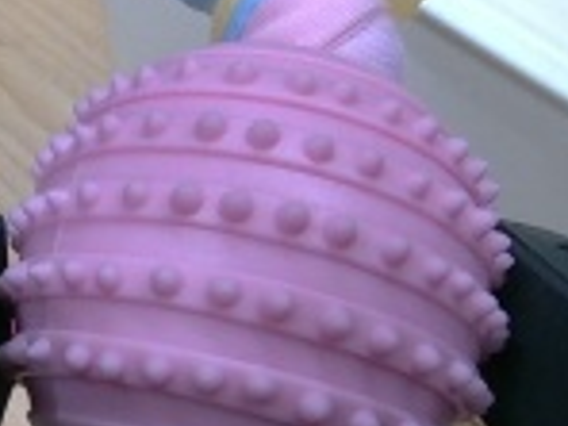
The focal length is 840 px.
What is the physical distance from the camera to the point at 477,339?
0.089 meters

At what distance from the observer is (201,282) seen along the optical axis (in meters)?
0.074

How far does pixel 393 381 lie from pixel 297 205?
0.019m

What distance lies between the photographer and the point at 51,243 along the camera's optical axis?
0.270ft

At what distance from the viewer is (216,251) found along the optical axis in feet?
0.248

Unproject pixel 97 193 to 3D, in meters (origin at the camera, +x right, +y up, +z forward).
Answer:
(-0.018, 0.002, 0.079)

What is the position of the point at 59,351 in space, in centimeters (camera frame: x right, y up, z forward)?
(-2.1, -1.3, 7.6)

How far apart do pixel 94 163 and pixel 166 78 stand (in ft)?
0.037

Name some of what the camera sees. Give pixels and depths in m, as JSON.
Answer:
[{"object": "pink knobbly toy", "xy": [255, 297], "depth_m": 0.074}]

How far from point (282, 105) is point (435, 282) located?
0.072 ft

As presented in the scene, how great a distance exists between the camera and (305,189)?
0.256ft

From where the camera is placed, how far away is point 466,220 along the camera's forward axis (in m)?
0.086

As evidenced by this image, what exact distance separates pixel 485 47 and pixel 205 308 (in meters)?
0.118

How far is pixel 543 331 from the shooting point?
0.091m

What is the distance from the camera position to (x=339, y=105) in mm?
81
